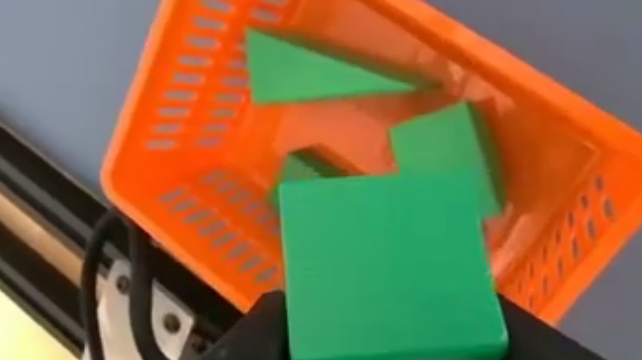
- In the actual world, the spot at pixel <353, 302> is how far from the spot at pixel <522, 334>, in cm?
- About 2.4 centimetres, straight-line.
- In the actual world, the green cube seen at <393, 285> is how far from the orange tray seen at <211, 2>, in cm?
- About 14.8 centimetres, straight-line.
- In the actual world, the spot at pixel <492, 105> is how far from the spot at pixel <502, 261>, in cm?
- About 5.6 centimetres, straight-line.
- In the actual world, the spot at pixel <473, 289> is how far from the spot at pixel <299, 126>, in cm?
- About 16.6 centimetres, straight-line.
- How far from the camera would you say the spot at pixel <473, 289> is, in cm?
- Around 8.8 centimetres.
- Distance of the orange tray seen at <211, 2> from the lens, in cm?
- 20.7 centimetres or so.
